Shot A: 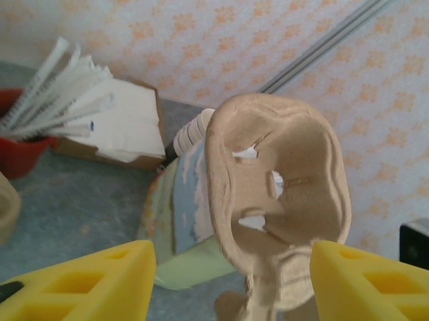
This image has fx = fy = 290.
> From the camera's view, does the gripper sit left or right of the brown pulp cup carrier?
left
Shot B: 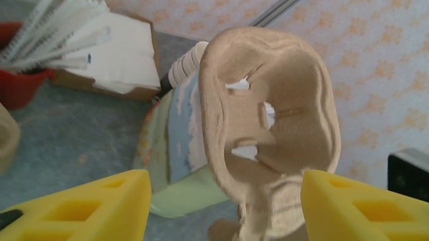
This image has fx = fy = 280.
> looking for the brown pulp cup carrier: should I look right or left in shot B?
right
